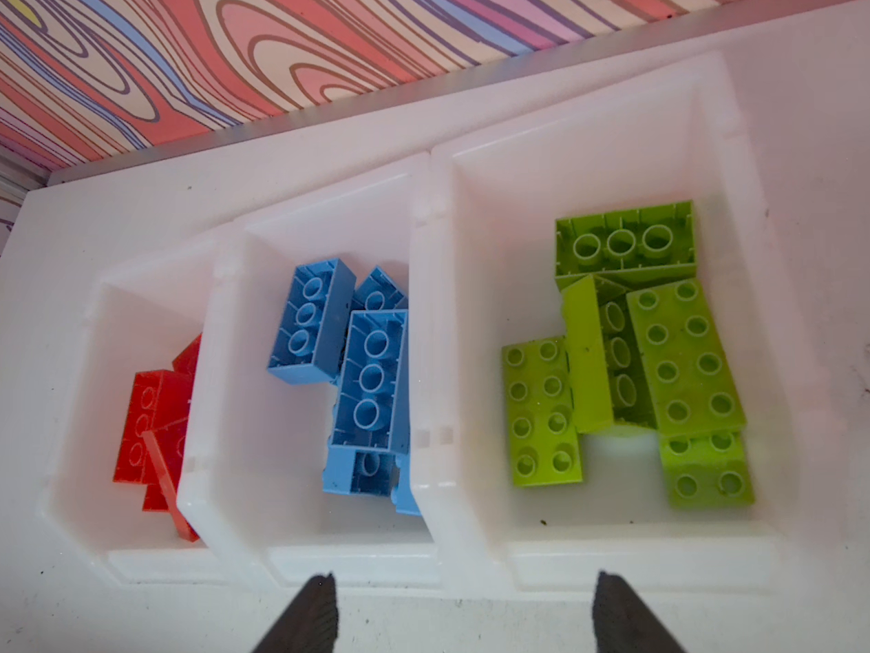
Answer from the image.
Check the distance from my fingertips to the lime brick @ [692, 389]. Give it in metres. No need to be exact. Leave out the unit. 0.14
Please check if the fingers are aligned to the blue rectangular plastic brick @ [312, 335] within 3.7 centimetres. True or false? False.
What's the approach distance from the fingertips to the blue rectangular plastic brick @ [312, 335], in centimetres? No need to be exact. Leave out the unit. 16
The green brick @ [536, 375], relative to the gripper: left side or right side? right
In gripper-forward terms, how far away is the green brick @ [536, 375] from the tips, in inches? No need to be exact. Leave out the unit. 5
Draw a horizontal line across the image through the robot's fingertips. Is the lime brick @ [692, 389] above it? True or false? True.
